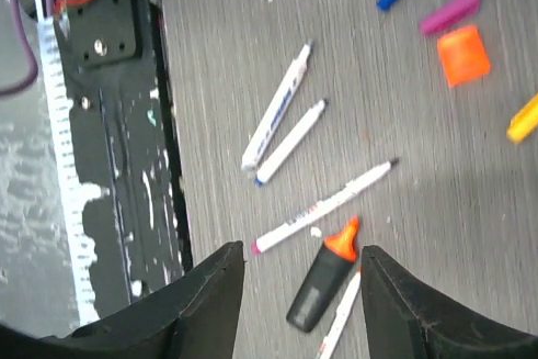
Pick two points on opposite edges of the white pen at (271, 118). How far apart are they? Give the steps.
Actual size ~ 11.2 cm
Edges: (244, 171), (312, 41)
Size in the image = sqrt((312 - 244)**2 + (171 - 41)**2) = 147 px
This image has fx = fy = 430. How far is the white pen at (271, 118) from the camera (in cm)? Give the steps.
Distance = focal length * actual size / size in the image = 430 * 11.2 / 147 = 32.8 cm
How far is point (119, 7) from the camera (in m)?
0.366
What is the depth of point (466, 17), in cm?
28.8
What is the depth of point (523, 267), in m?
0.292
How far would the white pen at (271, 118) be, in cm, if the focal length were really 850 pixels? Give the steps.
Distance = focal length * actual size / size in the image = 850 * 11.2 / 147 = 64.8 cm
